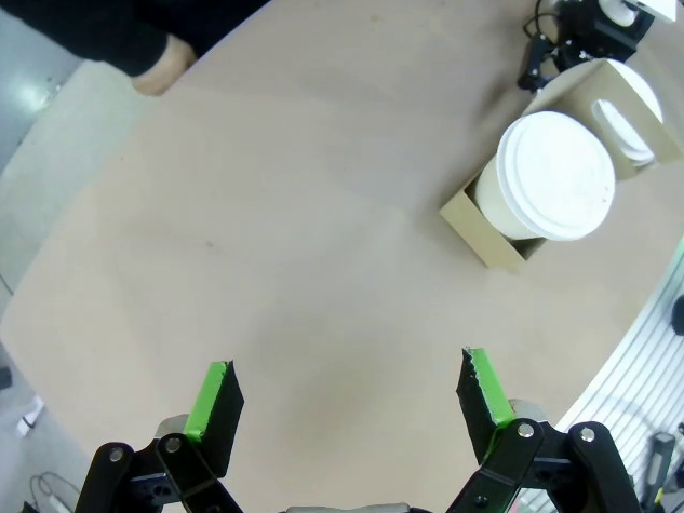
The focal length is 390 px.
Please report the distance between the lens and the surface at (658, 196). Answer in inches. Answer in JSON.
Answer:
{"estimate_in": 15.8}
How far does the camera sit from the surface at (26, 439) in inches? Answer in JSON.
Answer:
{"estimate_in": 48.2}
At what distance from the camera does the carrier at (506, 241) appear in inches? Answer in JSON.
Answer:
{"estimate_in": 12.5}
